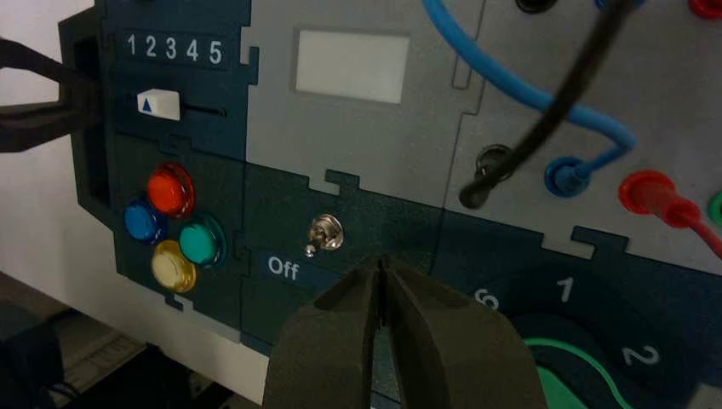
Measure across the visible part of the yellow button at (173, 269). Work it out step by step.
True size ~ 3.3 cm
Endpoints: (156, 247), (189, 290)
Apparent size = sqrt((189 - 156)**2 + (290 - 247)**2) = 54 px
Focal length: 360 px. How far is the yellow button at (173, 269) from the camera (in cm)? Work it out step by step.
Depth = focal length * true size / apparent size = 360 * 3.3 / 54 = 22.0 cm
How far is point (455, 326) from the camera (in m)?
0.08
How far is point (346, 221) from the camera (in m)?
0.16
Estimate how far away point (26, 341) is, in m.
0.30
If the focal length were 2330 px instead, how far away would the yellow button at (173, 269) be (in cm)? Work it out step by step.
Depth = focal length * true size / apparent size = 2330 * 3.3 / 54 = 142.4 cm
